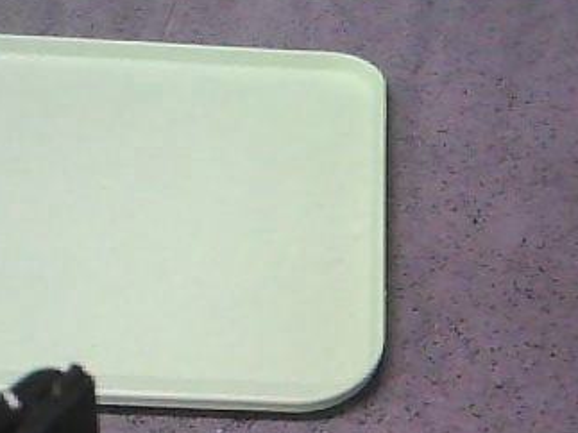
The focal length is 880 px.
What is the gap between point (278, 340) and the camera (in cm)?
36.9

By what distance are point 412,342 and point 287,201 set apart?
0.11 meters

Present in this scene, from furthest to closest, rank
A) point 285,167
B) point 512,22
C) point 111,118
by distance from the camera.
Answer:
point 512,22
point 111,118
point 285,167

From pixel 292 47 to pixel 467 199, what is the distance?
0.18 metres

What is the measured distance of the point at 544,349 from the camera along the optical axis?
365 millimetres

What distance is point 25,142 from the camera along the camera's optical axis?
0.47 metres

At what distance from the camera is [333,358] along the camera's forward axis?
0.36 metres

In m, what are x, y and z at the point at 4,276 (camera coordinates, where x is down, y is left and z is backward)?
(0.026, 0.123, -0.398)

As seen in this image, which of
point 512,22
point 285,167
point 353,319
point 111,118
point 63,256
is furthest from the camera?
point 512,22

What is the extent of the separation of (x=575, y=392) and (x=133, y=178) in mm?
236

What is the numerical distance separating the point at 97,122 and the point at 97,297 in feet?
0.43

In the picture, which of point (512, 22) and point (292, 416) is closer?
point (292, 416)

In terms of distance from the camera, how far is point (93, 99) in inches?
19.82

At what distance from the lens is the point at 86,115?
0.49m

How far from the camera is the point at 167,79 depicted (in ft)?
1.71

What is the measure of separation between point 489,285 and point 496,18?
10.21 inches

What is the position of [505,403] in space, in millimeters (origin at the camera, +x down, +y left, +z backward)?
(74, -85, -345)

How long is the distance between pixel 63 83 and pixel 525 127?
0.869 feet

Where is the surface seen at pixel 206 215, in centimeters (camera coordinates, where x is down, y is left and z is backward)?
(-0.1, 4.0, -43.0)

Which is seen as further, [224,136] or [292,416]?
[224,136]

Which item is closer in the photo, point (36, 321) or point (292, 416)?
point (292, 416)

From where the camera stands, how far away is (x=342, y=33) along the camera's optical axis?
572 mm

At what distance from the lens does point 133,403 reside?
0.34m
